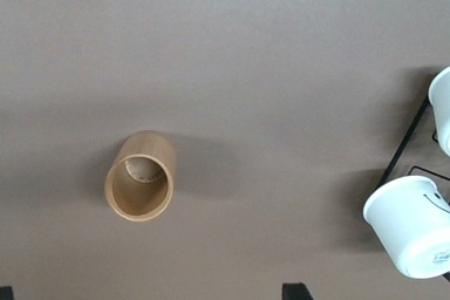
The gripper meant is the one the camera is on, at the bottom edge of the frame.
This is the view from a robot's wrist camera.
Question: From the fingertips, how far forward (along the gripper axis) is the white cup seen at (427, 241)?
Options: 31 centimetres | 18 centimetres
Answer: 31 centimetres

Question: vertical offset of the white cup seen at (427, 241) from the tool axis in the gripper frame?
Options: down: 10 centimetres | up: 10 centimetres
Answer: down: 10 centimetres

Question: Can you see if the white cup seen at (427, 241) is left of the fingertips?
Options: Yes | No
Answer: No

